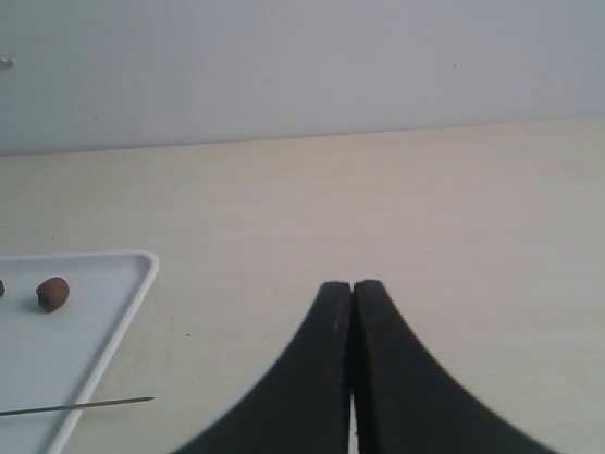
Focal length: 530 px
Q: How big is the sideways gap from the hand to the tray seen at <98, 302>, and which way?
A: 7.9 inches to the left
Q: How much does the wrist need to advance for the fingertips to be even with the tray seen at <98, 302>?
A: 10.9 inches
